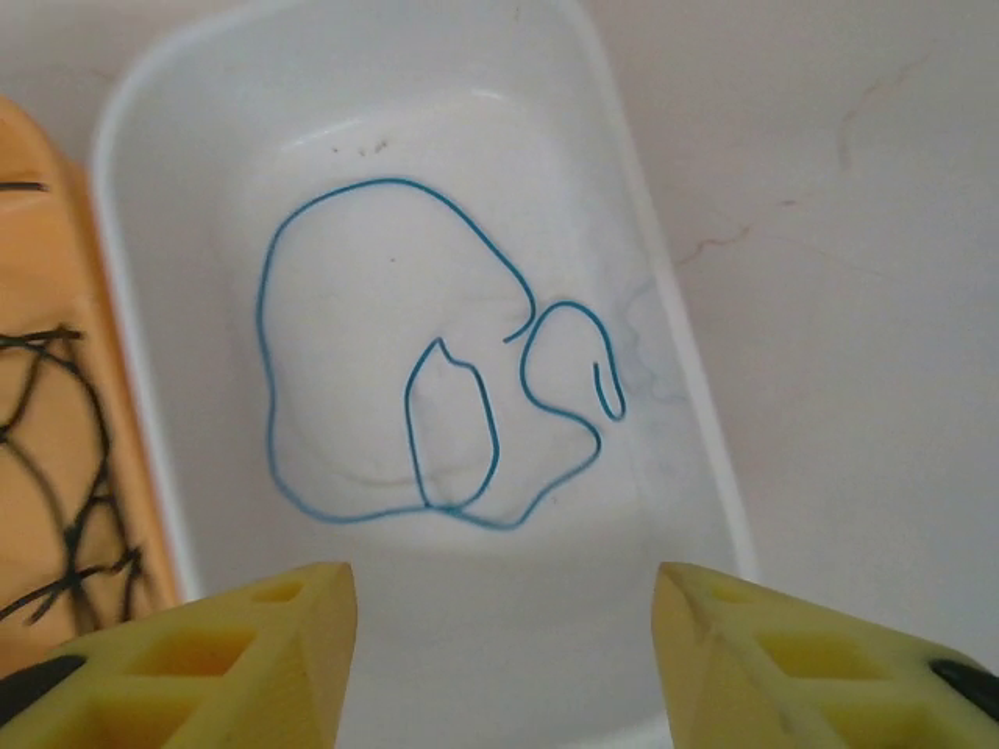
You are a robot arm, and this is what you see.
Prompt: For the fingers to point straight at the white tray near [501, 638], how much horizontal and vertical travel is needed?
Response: left: 0.0 centimetres; down: 12.2 centimetres

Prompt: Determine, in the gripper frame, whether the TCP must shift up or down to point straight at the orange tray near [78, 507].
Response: down

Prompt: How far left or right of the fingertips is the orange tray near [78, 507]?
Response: left: 17.1 centimetres

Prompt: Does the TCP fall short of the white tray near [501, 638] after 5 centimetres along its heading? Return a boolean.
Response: true

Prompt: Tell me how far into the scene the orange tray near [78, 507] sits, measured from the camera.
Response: 24.4 centimetres

